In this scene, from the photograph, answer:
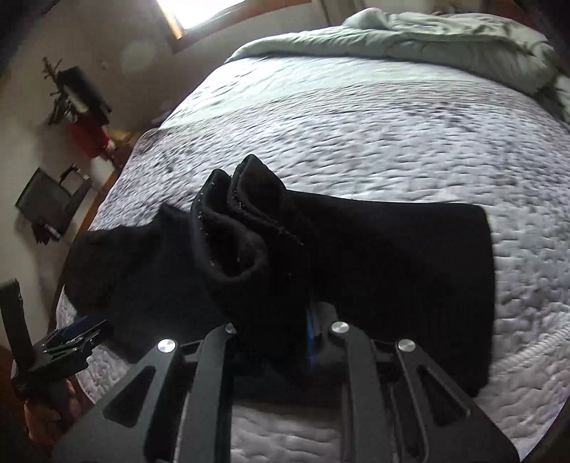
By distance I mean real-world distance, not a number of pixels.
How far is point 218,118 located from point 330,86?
33.9 cm

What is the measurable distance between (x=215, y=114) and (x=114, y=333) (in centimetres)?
65.9

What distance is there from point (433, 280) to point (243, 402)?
0.685ft

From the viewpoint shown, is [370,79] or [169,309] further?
[370,79]

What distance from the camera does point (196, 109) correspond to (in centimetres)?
74.4

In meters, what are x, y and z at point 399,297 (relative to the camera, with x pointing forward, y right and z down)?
(0.162, 0.095, 0.053)

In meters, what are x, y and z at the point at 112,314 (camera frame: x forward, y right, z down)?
(0.241, -0.269, 0.125)

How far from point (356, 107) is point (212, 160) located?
0.31 m

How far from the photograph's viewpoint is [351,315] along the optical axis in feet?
0.54

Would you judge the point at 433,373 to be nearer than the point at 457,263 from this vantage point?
Yes

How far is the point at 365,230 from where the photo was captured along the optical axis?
199 mm

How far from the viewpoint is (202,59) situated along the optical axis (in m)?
1.49

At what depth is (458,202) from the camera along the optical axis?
19.5 cm

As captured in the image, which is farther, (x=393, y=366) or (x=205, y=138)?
(x=205, y=138)

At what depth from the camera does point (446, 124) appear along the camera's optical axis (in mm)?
275

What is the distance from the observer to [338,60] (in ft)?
2.21

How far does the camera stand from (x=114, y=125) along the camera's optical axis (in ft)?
6.02
